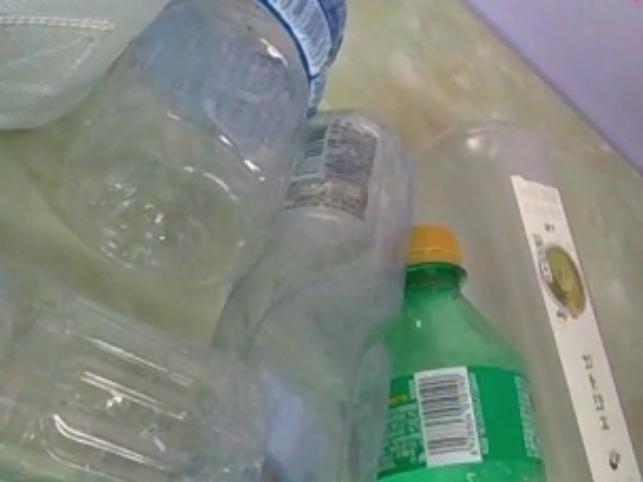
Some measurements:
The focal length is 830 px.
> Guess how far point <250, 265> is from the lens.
In camera coordinates, point <250, 265> has a depth of 25.5 cm.
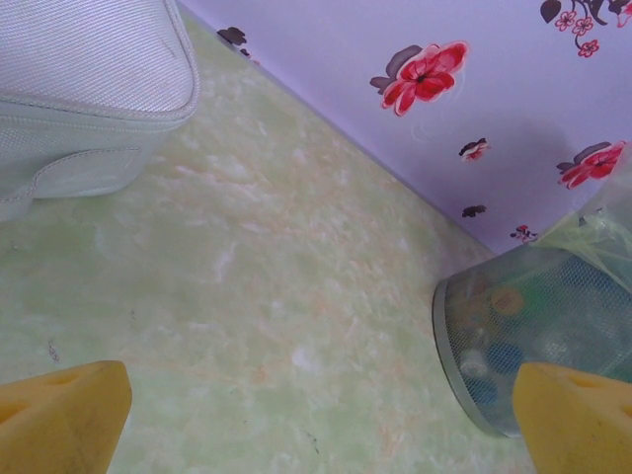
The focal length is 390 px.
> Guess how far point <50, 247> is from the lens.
In camera coordinates, point <50, 247> has a depth of 22.0 cm.
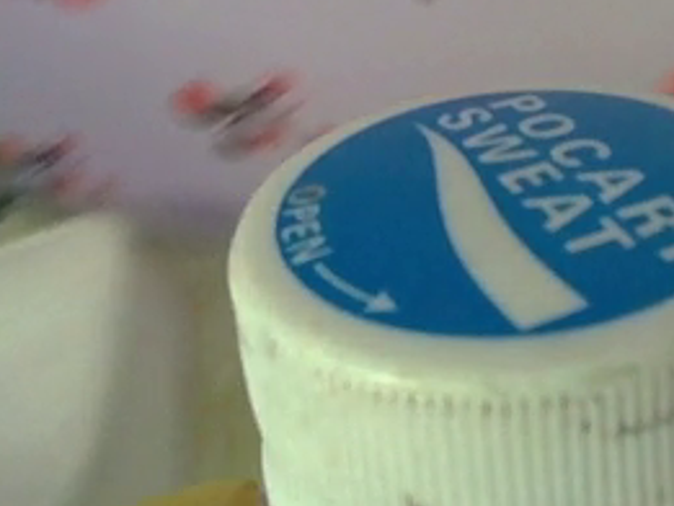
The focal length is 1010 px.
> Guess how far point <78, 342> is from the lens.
In camera coordinates, point <78, 342> has a depth of 58.1 cm.
